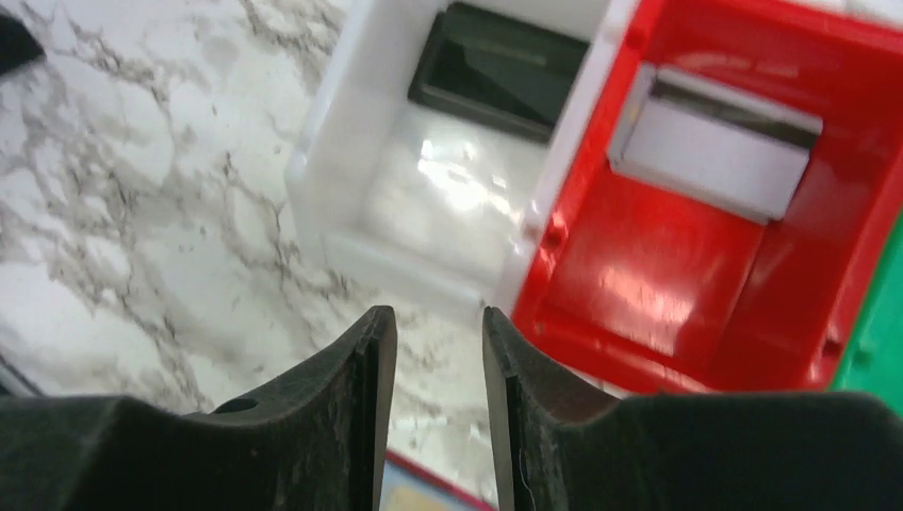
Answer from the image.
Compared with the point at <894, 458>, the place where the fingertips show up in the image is higher.
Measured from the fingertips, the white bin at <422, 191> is 14.6 centimeters away.
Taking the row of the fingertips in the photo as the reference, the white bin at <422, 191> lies above it.
